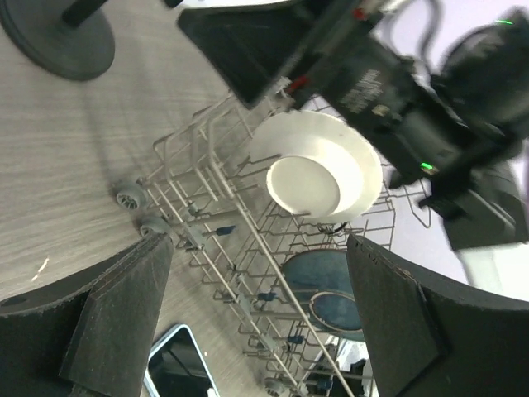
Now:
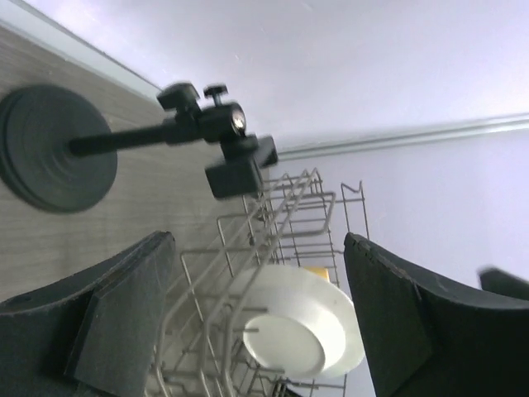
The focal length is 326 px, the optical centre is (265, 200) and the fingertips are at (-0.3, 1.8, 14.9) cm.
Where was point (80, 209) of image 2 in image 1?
[91, 77]
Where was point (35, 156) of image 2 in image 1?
[37, 26]
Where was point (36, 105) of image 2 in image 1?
out of view
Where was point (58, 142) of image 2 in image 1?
[53, 15]
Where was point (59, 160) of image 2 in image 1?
[58, 30]
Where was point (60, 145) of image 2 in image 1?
[56, 17]
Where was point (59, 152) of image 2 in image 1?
[56, 23]
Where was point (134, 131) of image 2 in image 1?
out of view
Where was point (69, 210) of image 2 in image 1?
[81, 75]
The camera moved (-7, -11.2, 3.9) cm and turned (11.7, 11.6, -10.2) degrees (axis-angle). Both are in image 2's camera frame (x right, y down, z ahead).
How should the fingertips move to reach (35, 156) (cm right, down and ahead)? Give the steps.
Same point in image 1: (37, 26)
Lens distortion: small
With the camera's turn undone = (37, 26) rotated by (-11.7, -11.6, 10.2) degrees = (-13, 39)
Shift in y = 39 - 156 = -117 px
Pixels from centre = 39 - 200 = -161 px
Depth = (focal length × move down - pixels from centre × move ahead) / shift = (326 × (-11.2) - (-161) × 3.9) / (-117) = (-3651.2 - (-627.9)) / (-117) = -3023.3 / (-117) = 25.8 cm
Right of the camera ≈ -18.4 cm
Down from the camera ≈ -3.5 cm
From the fingertips = (right, down, depth) - fingertips = (-18.4, -3.5, 25.8) - (-0.3, 1.8, 14.9) = (-18.1, -5.3, 10.9) cm
Is that point where the fingertips would close? no
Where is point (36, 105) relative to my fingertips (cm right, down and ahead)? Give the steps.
Same point in image 1: out of view, so can't triangulate
Depth ≈ 25.8 cm
Right of the camera ≈ -18.4 cm
Down from the camera ≈ -7.6 cm
From the fingertips = (right, down, depth) - fingertips = (-18.4, -7.6, 25.8) - (-0.3, 1.8, 14.9) = (-18.1, -9.4, 10.9) cm
Is that point where the fingertips would close? no
